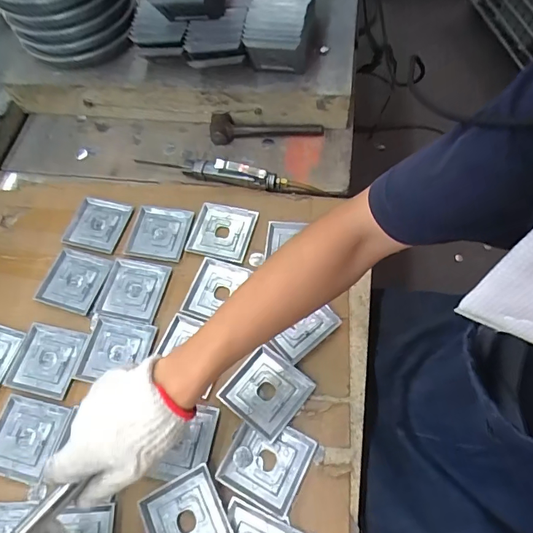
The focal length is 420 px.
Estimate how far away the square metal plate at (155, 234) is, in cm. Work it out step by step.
Edge pixels: (132, 229), (187, 238)
True span across the view ≈ 8.7 cm
Span in the image = sqrt((187 - 132)^2 + (238 - 229)^2) = 56 px
Depth = focal length * true span / span in the image = 420 * 8.7 / 56 = 65.2 cm
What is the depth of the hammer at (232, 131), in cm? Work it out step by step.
Edge pixels: (210, 135), (324, 127)
True span across the view ≈ 19.7 cm
Span in the image = sqrt((324 - 210)^2 + (135 - 127)^2) = 114 px
Depth = focal length * true span / span in the image = 420 * 19.7 / 114 = 72.6 cm
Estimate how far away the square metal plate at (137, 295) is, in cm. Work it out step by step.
Edge pixels: (94, 317), (171, 268)
True span across the view ≈ 13.4 cm
Span in the image = sqrt((171 - 94)^2 + (317 - 268)^2) = 91 px
Depth = focal length * true span / span in the image = 420 * 13.4 / 91 = 61.8 cm
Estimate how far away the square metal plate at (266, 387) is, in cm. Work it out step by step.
Edge pixels: (238, 368), (295, 414)
True span across the view ≈ 9.2 cm
Span in the image = sqrt((295 - 238)^2 + (414 - 368)^2) = 73 px
Depth = focal length * true span / span in the image = 420 * 9.2 / 73 = 52.9 cm
